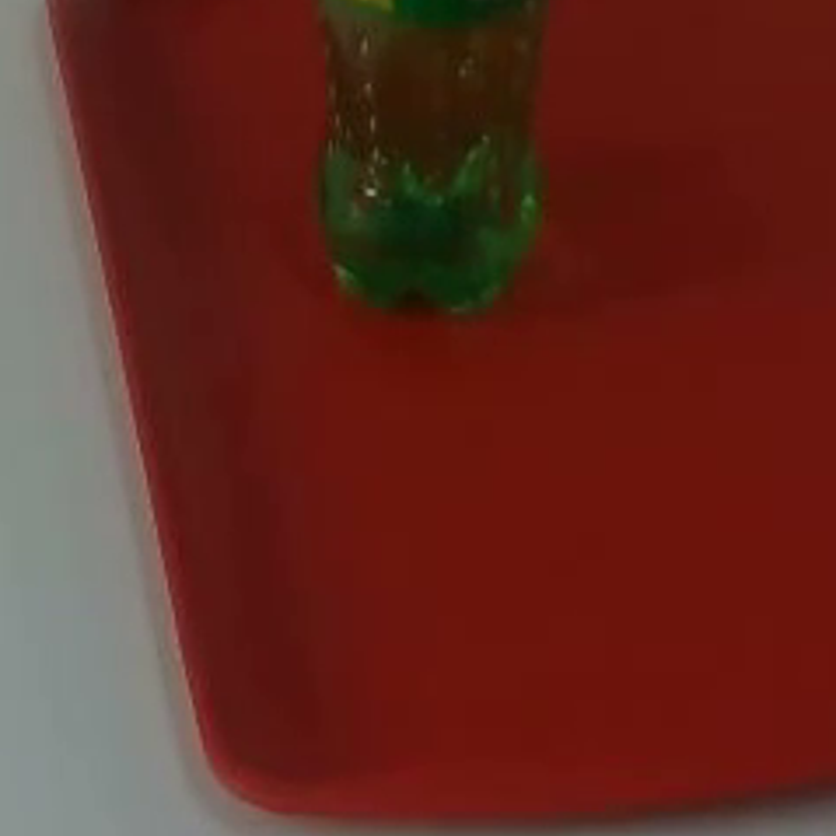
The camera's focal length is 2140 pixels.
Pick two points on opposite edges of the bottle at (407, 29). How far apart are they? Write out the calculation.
Real size ≈ 5.2 cm
Opposite edges: (323, 29), (540, 29)
Size in the image = 540 - 323 = 217 px
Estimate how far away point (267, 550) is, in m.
0.523
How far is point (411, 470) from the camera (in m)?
0.540
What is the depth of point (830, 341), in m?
0.562
